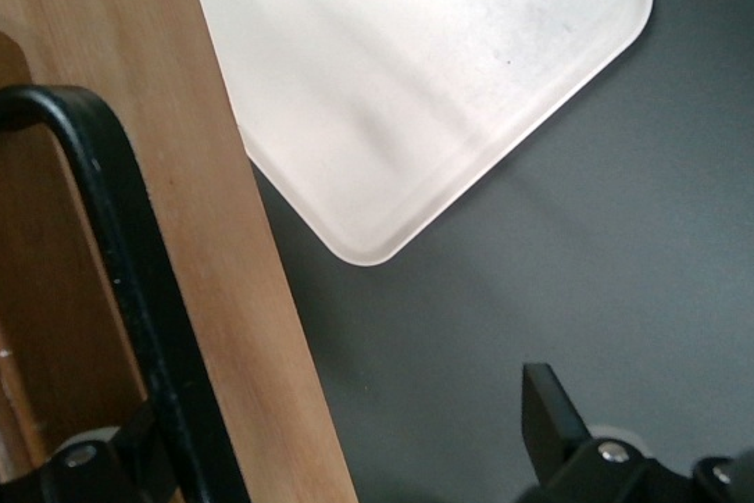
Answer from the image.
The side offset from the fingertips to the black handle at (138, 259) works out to 1.7 inches to the left.
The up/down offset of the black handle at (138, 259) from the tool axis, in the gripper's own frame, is 1.8 inches up.
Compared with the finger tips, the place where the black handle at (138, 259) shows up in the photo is higher.
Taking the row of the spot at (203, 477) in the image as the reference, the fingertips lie above it.
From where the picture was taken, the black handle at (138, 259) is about 4.3 inches away.
